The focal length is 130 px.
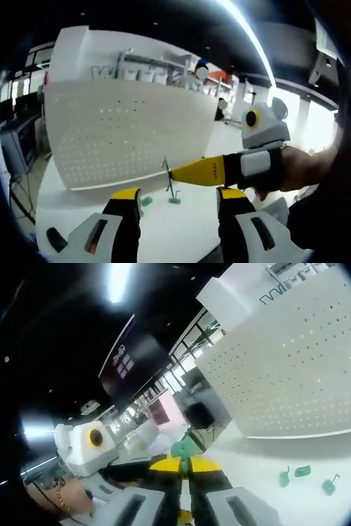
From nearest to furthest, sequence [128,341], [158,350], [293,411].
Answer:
[293,411] < [158,350] < [128,341]

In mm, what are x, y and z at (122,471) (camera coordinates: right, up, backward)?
(-78, -110, -152)

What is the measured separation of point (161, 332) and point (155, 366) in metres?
3.444

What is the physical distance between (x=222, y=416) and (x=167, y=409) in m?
2.071

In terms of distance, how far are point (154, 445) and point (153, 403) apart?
0.280m

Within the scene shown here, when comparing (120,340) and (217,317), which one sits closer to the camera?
(120,340)

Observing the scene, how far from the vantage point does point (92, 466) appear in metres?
0.117

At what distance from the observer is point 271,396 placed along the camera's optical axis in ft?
0.901

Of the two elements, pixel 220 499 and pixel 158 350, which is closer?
pixel 220 499

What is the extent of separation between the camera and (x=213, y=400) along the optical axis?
8.338 feet

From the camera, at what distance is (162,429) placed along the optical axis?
0.884 m

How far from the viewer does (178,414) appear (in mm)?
718

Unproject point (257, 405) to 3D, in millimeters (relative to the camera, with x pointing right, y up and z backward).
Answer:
(243, -33, -332)

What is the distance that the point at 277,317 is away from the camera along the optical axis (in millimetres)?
161

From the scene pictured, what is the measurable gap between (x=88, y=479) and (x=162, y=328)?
148.39 inches

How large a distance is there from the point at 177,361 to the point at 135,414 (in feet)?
9.551

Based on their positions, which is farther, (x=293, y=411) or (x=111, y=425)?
(x=111, y=425)

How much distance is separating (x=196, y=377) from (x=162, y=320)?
1747 millimetres

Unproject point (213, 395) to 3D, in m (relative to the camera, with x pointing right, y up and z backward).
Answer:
(0.771, -0.024, -2.541)

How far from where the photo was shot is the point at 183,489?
0.405 metres

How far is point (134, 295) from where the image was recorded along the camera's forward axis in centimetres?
171.6

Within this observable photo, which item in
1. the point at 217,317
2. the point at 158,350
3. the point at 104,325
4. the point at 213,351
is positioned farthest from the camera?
the point at 217,317

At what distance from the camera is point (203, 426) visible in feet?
8.584
